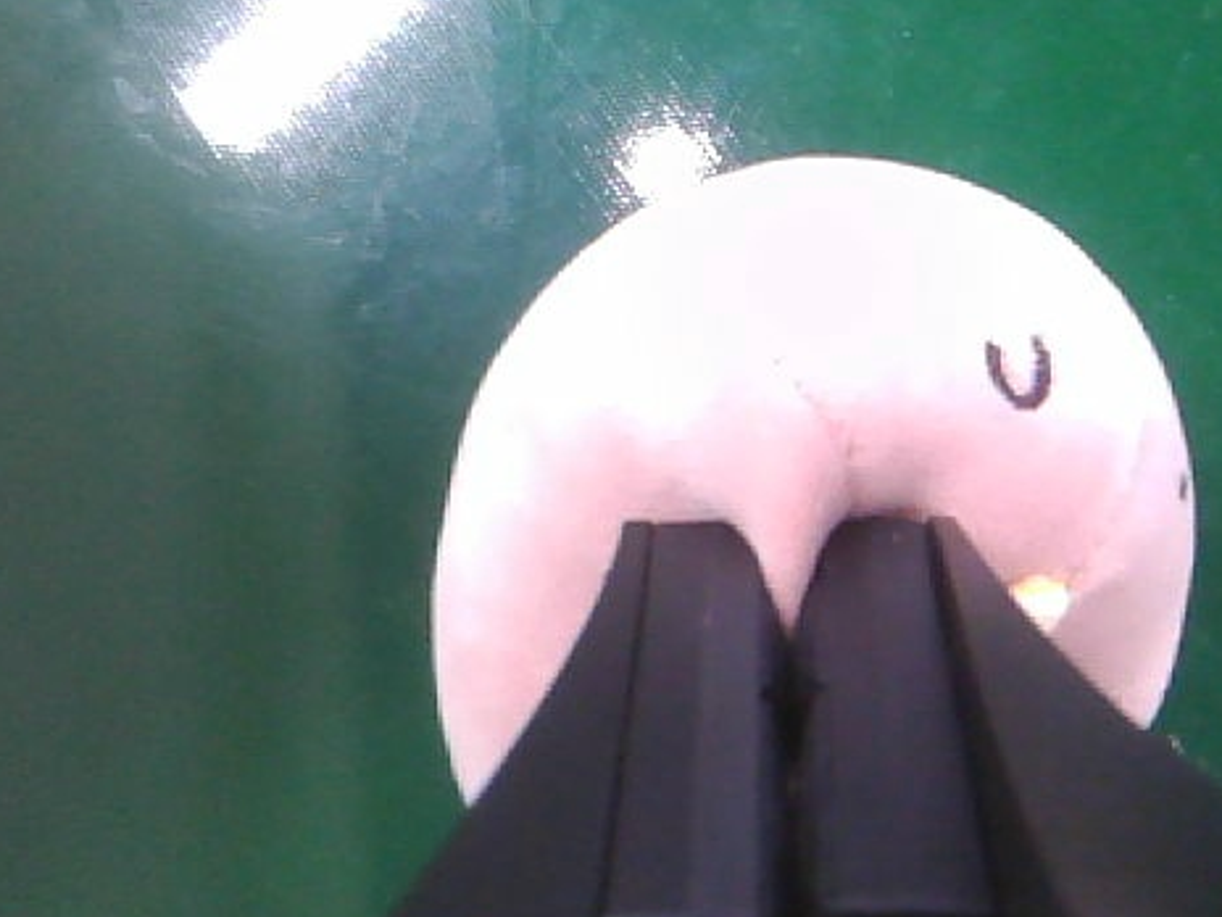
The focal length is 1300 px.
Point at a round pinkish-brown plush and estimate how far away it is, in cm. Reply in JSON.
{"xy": [815, 341], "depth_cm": 12.0}
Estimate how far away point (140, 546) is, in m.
0.20
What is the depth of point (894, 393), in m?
0.12
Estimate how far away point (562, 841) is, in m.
0.07
